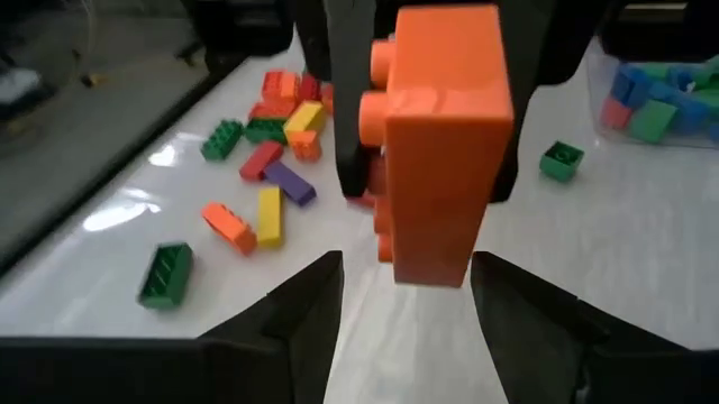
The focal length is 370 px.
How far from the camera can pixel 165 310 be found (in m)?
0.356

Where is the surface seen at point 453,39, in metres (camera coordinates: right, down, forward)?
(0.016, -0.030, 0.065)

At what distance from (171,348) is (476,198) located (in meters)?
0.055

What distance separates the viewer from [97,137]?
2.174m

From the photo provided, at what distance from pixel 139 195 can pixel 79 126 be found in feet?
7.945

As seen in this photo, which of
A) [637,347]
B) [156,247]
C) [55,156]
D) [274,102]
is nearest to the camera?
[637,347]

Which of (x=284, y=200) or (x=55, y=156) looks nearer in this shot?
(x=284, y=200)

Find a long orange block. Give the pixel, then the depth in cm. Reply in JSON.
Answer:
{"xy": [437, 141], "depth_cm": 6.0}

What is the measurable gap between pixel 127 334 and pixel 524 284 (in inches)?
15.14

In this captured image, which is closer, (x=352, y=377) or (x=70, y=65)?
(x=352, y=377)

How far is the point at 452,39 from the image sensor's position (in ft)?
0.213

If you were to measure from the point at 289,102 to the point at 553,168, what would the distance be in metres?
0.355

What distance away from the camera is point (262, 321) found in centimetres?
6.5

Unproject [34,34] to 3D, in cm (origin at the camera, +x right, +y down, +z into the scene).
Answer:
(-310.5, -162.4, 341.1)

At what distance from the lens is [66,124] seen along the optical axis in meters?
2.338

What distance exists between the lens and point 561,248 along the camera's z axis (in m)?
0.340

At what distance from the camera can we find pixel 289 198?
1.415 feet

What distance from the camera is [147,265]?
394 mm
